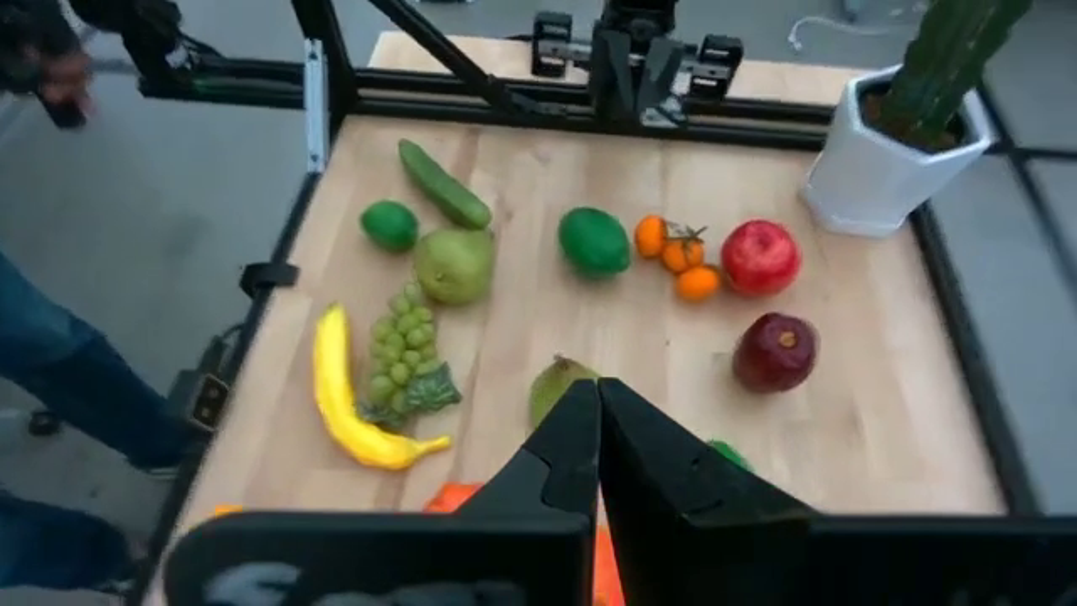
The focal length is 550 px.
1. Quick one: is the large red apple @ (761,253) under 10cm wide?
Yep.
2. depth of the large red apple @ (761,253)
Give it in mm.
536mm.
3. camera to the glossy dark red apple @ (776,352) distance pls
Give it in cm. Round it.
47cm.
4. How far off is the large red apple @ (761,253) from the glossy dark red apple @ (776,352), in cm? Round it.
11cm.
